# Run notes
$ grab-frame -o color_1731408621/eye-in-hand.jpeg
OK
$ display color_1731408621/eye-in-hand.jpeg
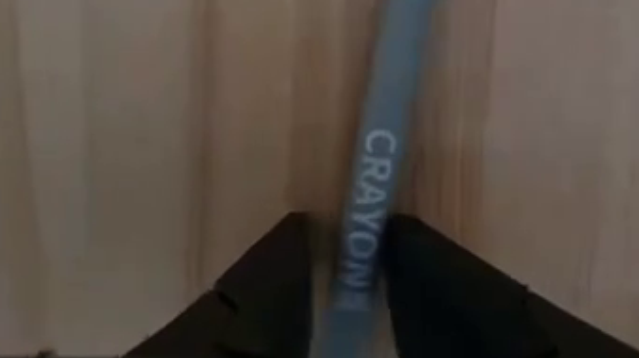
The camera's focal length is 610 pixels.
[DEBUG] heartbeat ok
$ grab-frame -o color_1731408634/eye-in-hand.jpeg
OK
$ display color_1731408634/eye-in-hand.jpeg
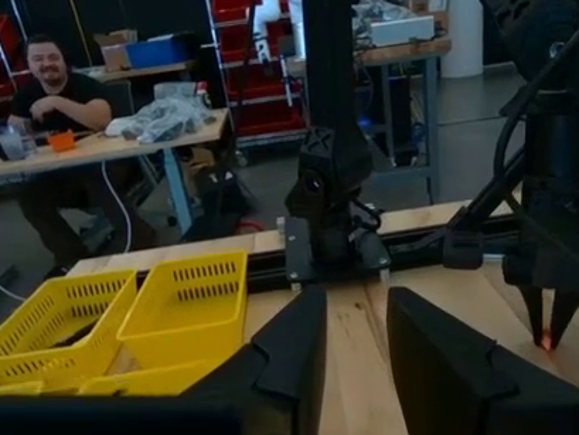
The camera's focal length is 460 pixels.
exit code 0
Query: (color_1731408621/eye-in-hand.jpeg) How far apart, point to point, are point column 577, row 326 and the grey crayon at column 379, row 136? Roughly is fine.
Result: ~39 mm
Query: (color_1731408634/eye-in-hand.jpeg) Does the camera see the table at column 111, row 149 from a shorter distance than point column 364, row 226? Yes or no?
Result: no
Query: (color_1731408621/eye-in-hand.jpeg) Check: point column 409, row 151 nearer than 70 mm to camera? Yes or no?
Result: no
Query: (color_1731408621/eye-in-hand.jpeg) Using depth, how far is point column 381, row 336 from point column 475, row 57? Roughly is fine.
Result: ~48 mm
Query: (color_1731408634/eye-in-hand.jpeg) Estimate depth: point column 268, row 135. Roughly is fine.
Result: ~3782 mm
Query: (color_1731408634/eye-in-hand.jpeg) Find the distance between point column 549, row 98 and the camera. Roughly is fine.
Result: ~322 mm
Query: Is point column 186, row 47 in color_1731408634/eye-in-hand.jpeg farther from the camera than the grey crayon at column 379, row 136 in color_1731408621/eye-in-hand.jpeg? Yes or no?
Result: yes
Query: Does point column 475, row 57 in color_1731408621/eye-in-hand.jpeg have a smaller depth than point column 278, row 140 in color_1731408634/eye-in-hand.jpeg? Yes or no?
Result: yes
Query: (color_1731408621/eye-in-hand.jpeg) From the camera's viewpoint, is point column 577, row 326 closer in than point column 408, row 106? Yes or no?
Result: yes
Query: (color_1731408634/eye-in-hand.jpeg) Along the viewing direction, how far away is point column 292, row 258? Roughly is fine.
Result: ~584 mm
